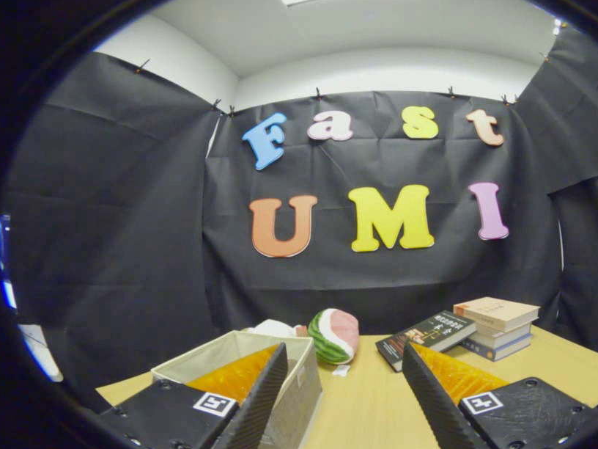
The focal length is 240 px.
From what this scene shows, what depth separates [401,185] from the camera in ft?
3.165

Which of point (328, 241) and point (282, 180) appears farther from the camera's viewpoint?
point (282, 180)

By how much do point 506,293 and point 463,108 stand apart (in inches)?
45.52

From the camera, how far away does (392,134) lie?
1014 millimetres

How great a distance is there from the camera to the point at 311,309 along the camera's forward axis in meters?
0.955

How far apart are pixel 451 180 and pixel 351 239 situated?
0.568m

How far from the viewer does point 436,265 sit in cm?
85.5

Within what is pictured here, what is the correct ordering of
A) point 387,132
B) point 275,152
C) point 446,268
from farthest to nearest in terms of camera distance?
point 275,152 > point 387,132 > point 446,268

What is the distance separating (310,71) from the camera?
1367mm

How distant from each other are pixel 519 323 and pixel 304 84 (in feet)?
5.873

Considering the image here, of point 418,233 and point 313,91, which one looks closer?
point 418,233

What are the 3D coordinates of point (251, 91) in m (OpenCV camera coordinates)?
(-0.425, -1.146, 1.486)

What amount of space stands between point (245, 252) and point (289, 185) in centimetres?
41.9

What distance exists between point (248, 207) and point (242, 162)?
29.3 centimetres

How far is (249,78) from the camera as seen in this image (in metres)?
1.577

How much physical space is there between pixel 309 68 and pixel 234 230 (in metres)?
1.419

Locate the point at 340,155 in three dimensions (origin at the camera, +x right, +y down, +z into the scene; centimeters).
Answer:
(18.2, -38.0, 106.8)

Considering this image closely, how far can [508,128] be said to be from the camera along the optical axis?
0.802 meters

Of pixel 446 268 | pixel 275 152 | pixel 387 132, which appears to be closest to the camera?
pixel 446 268

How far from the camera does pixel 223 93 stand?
4.590 feet

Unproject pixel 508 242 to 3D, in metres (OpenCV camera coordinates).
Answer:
(0.945, 0.074, 0.764)

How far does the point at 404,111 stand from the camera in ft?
3.330

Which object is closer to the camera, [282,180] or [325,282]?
[325,282]
